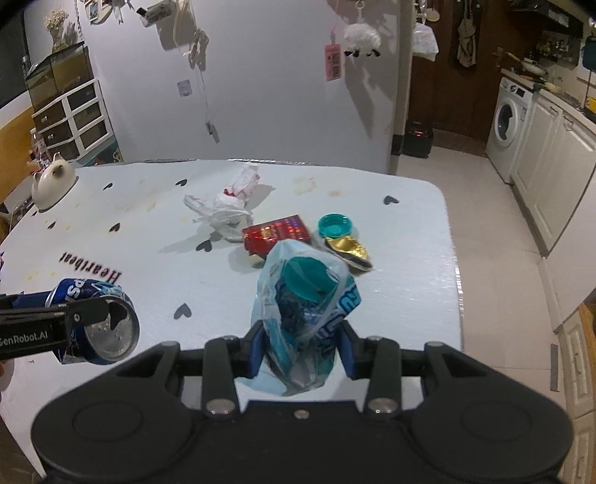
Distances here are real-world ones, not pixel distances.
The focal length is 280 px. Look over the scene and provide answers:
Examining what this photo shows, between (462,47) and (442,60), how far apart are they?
0.260 m

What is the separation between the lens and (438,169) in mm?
1925

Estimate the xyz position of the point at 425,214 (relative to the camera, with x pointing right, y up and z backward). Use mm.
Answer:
(199, 73, -423)

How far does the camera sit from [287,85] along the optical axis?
673 mm

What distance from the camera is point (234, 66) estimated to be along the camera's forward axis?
2.152ft

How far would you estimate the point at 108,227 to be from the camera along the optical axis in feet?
1.515

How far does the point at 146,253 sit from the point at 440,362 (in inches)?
17.67

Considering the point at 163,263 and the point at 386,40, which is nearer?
the point at 163,263

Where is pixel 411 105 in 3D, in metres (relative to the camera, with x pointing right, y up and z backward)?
(1.063, 1.524, -2.296)

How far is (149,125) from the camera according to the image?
87.3cm

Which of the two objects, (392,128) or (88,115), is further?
(88,115)

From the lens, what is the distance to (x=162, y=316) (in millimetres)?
324

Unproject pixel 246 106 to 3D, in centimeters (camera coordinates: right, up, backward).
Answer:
(-18.0, 47.1, -75.2)

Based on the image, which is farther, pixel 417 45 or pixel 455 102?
pixel 455 102

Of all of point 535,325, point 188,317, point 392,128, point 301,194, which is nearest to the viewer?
point 188,317

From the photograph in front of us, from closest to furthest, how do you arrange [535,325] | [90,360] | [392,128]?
[90,360] < [392,128] < [535,325]

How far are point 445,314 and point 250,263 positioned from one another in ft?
0.863

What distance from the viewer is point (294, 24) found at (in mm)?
529

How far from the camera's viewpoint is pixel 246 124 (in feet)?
2.627

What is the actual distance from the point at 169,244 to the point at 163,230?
45 millimetres

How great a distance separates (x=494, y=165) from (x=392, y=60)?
6.859 feet

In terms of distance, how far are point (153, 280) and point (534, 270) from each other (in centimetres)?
179.1

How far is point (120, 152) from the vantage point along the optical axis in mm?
1012
